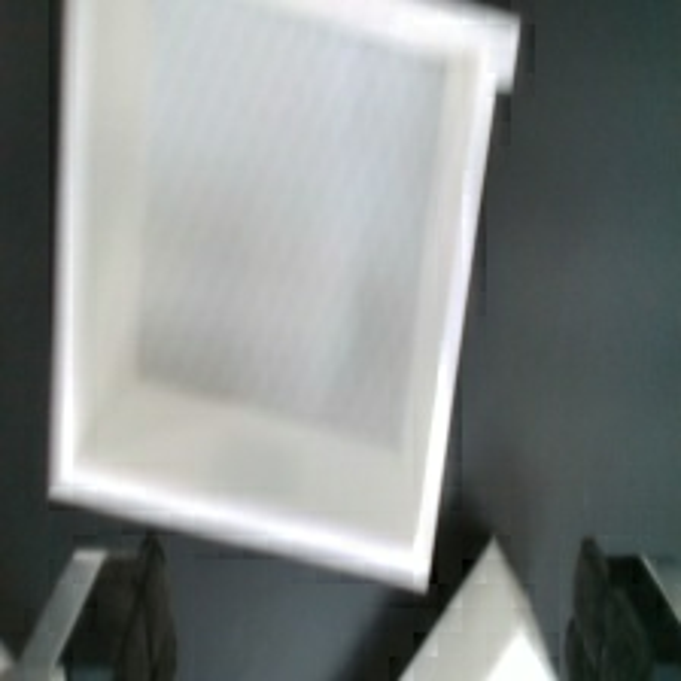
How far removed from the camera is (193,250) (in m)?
0.16

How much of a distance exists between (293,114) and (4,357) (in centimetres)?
11.2

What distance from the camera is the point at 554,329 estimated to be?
0.555 feet

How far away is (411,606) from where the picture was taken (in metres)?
0.18

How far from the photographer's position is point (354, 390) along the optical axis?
0.17 metres

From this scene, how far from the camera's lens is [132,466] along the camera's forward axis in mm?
134

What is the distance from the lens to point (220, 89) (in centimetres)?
15.7

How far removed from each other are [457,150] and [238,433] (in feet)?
0.28

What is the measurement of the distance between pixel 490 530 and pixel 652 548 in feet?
0.20

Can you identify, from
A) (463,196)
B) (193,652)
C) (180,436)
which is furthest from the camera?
(193,652)

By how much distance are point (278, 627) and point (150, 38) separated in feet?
0.41

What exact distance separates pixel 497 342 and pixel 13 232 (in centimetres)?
16.7

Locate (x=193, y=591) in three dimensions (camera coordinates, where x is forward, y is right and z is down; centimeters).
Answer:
(18.1, -5.7, 5.4)

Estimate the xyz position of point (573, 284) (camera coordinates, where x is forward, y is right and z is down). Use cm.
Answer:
(16.7, 7.9, -1.0)

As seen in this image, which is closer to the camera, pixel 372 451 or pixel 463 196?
pixel 463 196

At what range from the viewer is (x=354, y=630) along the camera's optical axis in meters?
0.18

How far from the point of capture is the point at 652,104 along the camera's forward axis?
0.16 m

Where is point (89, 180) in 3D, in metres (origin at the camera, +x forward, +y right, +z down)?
(0.130, -0.069, -0.023)

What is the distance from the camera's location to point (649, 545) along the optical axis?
0.595ft

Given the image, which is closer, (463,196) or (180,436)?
(463,196)

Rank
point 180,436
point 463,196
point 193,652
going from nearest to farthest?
1. point 463,196
2. point 180,436
3. point 193,652

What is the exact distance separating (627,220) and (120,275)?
16.8 centimetres

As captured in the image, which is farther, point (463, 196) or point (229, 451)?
point (229, 451)
